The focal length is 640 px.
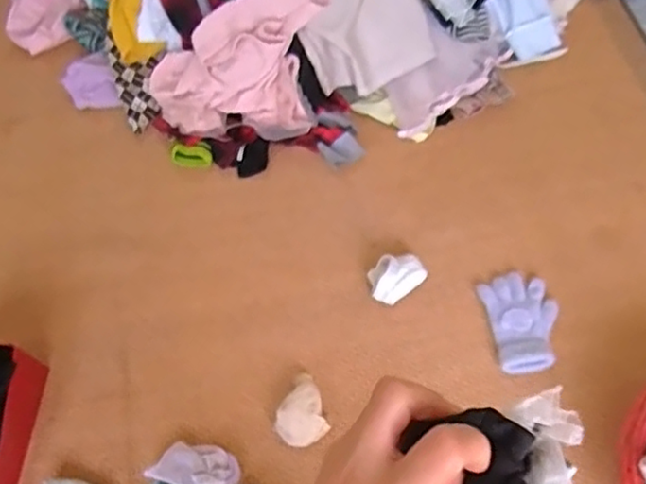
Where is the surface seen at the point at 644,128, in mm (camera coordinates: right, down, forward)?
(521, -185, 1027)

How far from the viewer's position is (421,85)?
1.040 metres

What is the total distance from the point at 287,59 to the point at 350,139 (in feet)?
0.541

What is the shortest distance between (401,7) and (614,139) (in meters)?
0.405

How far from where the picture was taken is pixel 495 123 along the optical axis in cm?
105.3

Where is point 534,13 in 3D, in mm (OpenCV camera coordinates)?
(369, -398, 1107)

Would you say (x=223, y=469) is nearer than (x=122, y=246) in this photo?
Yes

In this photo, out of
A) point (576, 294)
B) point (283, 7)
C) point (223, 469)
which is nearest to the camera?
point (223, 469)

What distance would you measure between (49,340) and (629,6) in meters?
1.127

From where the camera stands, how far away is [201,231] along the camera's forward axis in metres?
1.017

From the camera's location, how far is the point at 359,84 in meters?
1.064

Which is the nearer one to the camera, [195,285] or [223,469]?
[223,469]

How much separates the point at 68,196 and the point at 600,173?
87.4cm

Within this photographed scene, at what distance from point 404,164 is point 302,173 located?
16.8 cm

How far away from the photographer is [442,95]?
103.7 cm

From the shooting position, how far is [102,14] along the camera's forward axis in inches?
49.43

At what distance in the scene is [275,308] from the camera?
0.967 m

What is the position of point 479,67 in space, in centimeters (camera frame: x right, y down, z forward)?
(26.3, -29.4, 107.0)

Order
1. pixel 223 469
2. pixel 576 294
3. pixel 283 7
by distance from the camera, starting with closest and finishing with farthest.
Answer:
pixel 223 469 < pixel 576 294 < pixel 283 7

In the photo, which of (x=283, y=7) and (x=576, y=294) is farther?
(x=283, y=7)

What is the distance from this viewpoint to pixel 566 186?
3.273 ft

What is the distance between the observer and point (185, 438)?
0.884 m

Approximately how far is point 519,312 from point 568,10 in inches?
23.17
